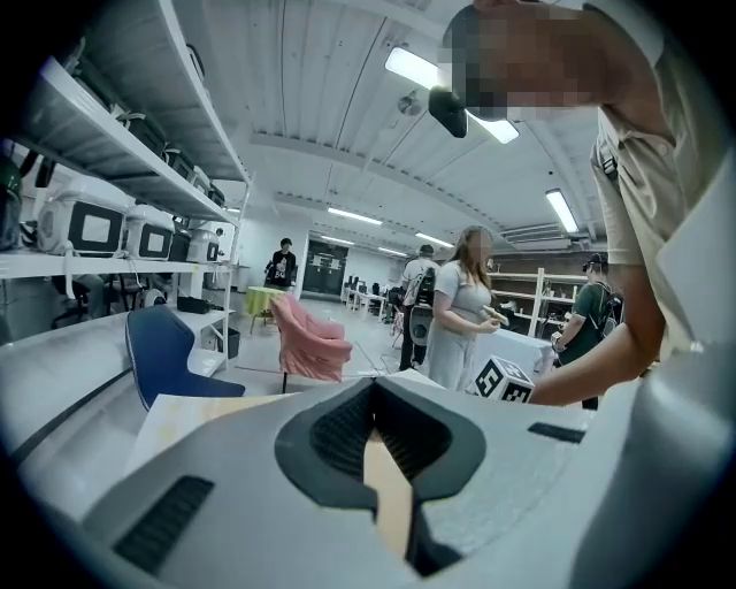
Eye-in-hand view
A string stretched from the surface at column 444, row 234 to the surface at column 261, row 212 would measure 5.26 m.
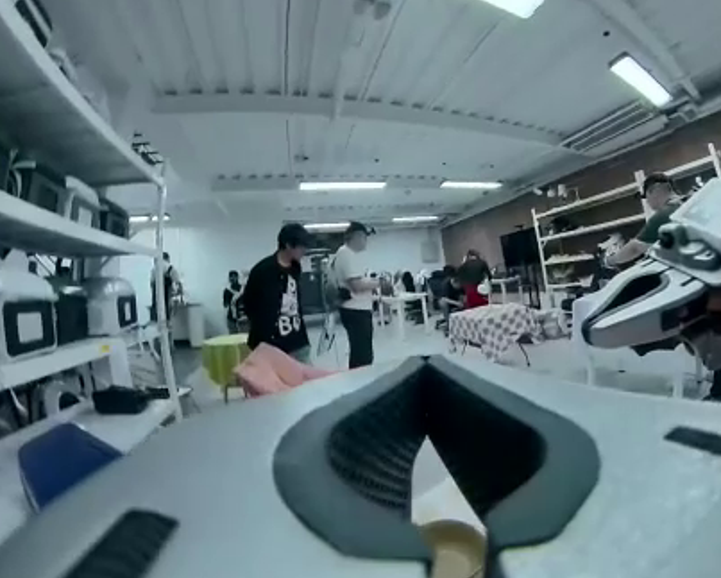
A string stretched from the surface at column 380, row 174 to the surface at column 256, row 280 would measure 3.22 m.
